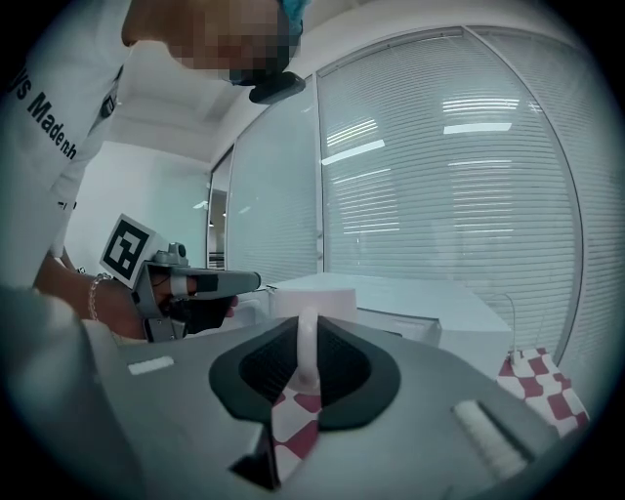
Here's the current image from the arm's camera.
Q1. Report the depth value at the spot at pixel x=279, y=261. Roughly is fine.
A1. 90 cm.

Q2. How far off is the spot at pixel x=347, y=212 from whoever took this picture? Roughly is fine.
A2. 65 cm.

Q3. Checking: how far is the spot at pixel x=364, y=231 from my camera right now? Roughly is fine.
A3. 60 cm.

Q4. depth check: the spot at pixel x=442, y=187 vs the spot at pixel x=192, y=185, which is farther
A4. The spot at pixel x=192, y=185.

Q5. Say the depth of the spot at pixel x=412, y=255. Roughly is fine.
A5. 49 cm.

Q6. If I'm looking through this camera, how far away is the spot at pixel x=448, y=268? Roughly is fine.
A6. 41 cm.

